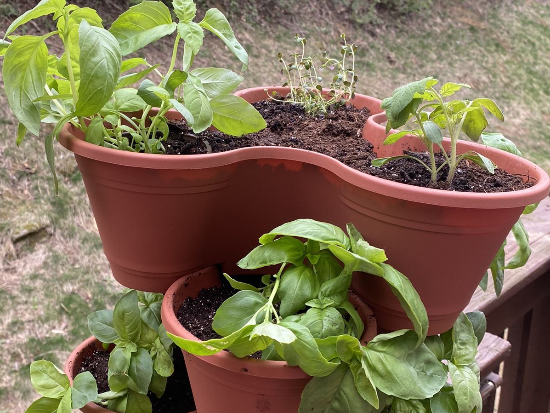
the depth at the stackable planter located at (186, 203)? 510 millimeters
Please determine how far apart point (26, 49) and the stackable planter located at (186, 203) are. 144 millimeters
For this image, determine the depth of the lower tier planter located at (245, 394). 461 millimeters
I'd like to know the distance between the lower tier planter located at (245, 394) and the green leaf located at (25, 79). 241 millimeters
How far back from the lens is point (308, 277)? 474 millimeters
